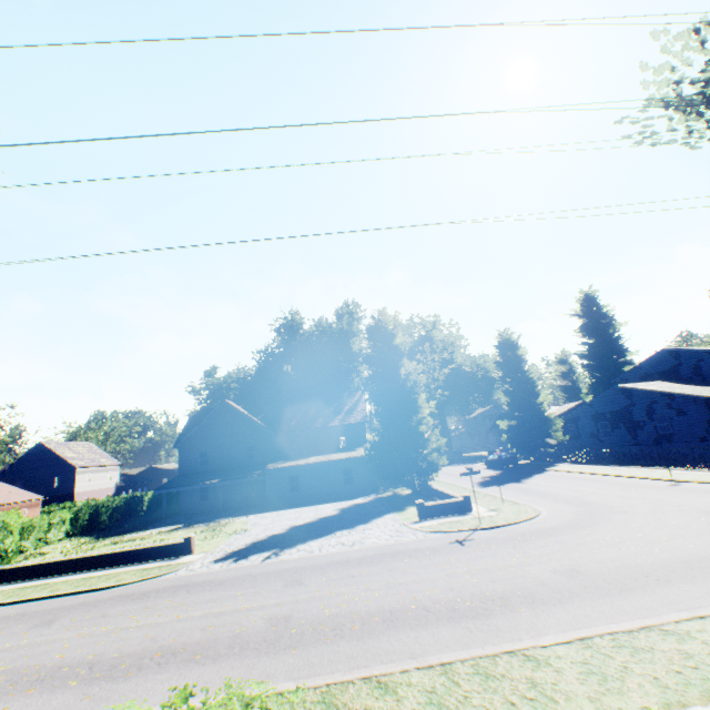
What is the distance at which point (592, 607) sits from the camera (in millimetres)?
7918

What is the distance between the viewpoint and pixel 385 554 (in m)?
13.7

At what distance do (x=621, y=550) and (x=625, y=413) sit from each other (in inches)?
1103

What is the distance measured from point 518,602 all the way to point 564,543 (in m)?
4.98

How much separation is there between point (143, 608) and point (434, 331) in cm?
6889

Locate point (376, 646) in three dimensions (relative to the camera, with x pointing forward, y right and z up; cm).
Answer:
(755, 46, -619)

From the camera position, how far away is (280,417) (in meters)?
41.3

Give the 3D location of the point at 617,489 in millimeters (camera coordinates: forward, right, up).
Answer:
(19734, 14585, -7493)

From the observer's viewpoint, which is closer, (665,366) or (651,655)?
(651,655)

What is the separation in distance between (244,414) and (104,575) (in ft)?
76.0

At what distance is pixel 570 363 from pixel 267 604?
72.5 metres

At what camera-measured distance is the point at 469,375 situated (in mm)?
71438

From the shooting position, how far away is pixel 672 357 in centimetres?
3791

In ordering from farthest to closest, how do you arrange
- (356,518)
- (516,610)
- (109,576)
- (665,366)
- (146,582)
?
(665,366) > (356,518) > (109,576) > (146,582) > (516,610)

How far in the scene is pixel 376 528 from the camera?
18.3 meters

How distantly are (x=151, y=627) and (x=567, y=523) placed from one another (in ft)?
49.8

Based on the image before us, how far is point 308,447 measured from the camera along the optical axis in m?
38.7

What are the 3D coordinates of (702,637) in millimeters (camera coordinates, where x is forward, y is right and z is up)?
(6223, 6096, -4949)

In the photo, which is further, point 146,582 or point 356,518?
point 356,518

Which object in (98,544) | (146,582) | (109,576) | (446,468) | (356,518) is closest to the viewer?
(146,582)

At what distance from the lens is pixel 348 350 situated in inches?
2037

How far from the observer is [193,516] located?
33781mm
